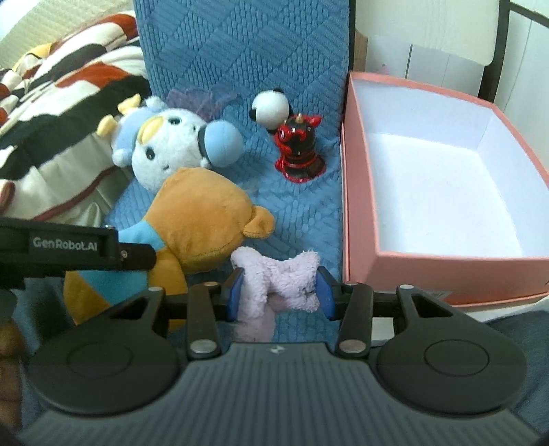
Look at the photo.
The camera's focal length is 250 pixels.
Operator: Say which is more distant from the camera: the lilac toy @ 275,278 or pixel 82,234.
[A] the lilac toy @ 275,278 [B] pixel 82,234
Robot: [A]
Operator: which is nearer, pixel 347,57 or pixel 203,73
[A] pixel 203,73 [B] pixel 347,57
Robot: [B]
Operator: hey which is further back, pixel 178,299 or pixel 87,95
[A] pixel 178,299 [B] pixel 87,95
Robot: [B]
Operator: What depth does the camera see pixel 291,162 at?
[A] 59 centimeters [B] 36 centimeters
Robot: [B]
